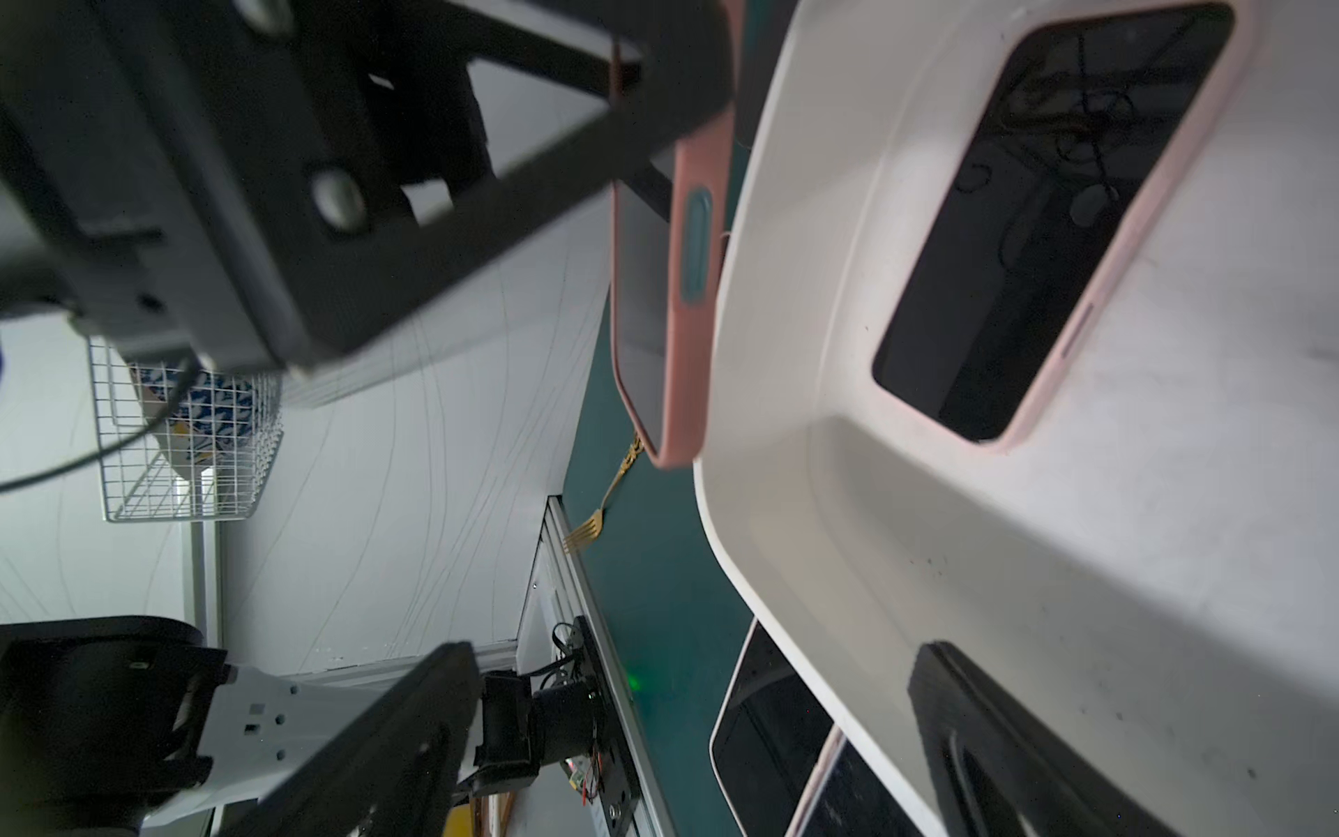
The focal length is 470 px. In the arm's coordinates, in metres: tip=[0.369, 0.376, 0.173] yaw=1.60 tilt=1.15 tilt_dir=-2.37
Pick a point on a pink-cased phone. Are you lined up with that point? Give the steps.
Pink-cased phone: pixel (1211, 100)
Going straight down, the gripper lands at: (1025, 623)
Offset right in the picture ~ 0.081 m
Offset up in the picture ~ 0.149 m
Picture right, in the arm's axes = (cos(yaw), sin(yaw)) = (cos(1.60), sin(1.60)) = (-0.029, 1.000)
Picture up, in the arm's axes = (-sin(yaw), cos(yaw)) = (-1.000, -0.029)
Move = offset right * picture right + offset up * picture up = 0.081 * (-0.029, 1.000) + 0.149 * (-1.000, -0.029) = (-0.151, 0.077) m
New position = tip + move = (0.369, 0.376) + (-0.151, 0.077) = (0.218, 0.453) m
Distance to move = sqrt((-0.151)**2 + 0.077**2) = 0.169 m
Lined up (within 0.02 m)? 0.169 >= 0.02, so no
